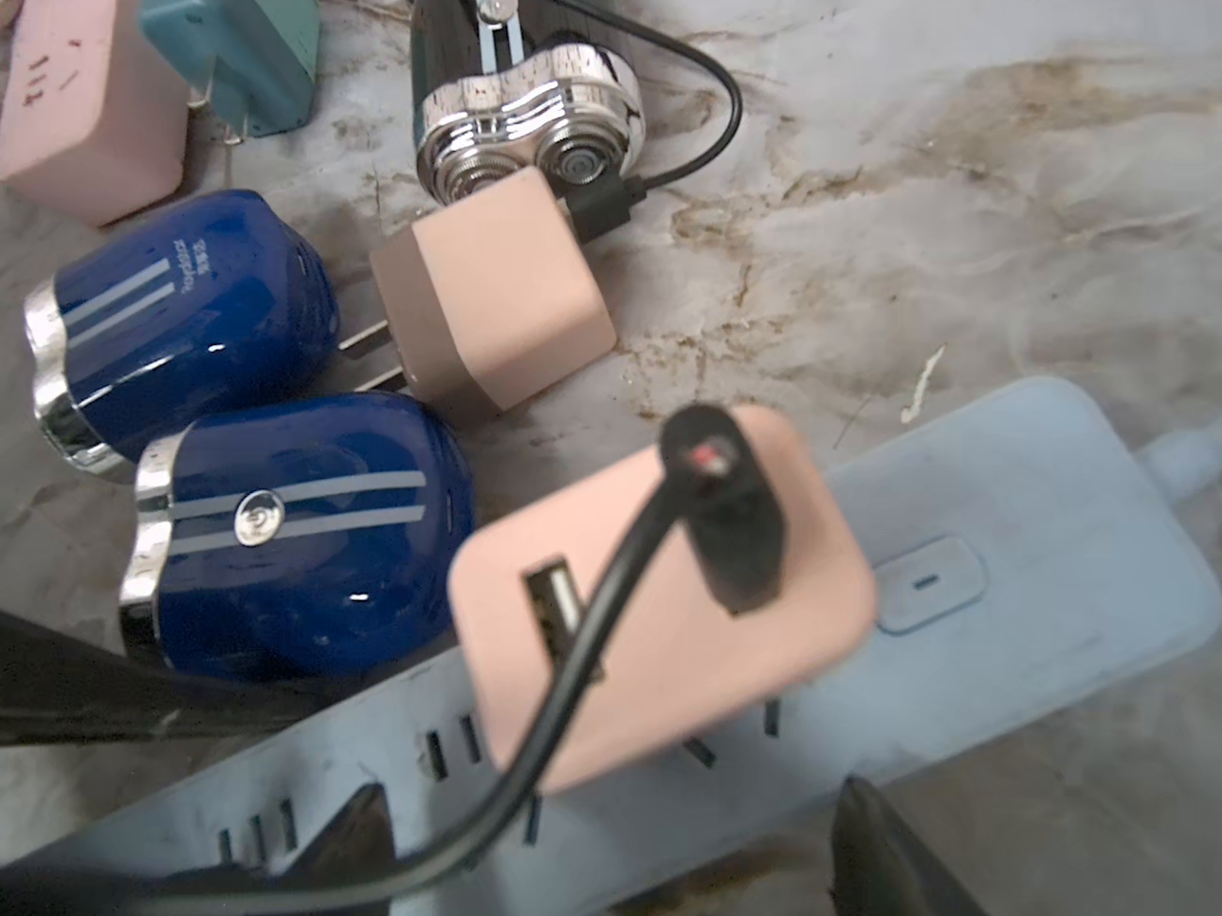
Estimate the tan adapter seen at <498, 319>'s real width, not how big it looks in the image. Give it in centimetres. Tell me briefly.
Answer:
The tan adapter seen at <498, 319> measures 4.3cm across.
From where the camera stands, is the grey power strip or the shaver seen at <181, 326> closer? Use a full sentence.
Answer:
Measured from the camera, the closer of the grey power strip and the shaver seen at <181, 326> is the grey power strip.
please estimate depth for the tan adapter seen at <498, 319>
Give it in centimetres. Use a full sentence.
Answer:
As far as I can tell, the tan adapter seen at <498, 319> is 13.2cm from the camera.
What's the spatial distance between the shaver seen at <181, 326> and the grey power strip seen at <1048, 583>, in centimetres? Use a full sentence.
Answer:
The shaver seen at <181, 326> and the grey power strip seen at <1048, 583> sit about 17.9cm from each other.
